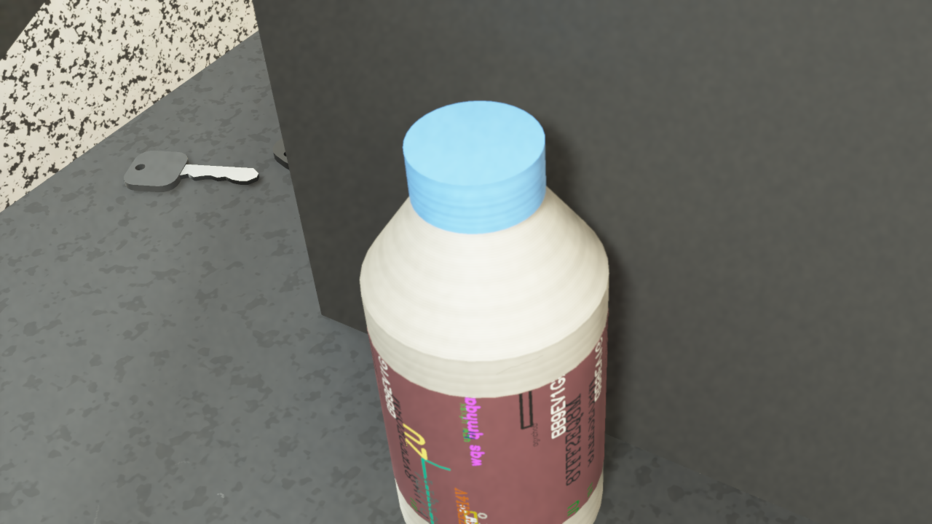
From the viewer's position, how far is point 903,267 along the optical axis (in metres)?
0.230

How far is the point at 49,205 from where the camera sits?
42.3 centimetres

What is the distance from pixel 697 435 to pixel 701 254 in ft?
0.215

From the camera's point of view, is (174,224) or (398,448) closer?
(398,448)

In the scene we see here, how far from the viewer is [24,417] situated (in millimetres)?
344

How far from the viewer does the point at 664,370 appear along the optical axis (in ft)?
0.958

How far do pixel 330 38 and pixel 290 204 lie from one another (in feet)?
0.458

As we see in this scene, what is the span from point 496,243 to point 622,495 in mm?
109

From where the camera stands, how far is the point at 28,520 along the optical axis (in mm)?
314

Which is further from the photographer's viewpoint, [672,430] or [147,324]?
[147,324]

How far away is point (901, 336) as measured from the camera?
242 millimetres

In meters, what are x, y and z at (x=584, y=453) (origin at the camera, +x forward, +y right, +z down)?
(0.273, 0.029, 0.048)

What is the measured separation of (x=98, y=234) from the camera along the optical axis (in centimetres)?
40.8

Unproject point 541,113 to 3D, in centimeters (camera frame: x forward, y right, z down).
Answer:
(25.9, 1.8, -3.5)

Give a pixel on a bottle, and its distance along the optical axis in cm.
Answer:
(488, 329), 23.4 cm

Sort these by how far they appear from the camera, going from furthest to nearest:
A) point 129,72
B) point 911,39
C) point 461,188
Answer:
point 129,72, point 461,188, point 911,39

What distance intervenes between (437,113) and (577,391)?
0.072 m

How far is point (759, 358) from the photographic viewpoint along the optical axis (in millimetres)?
270
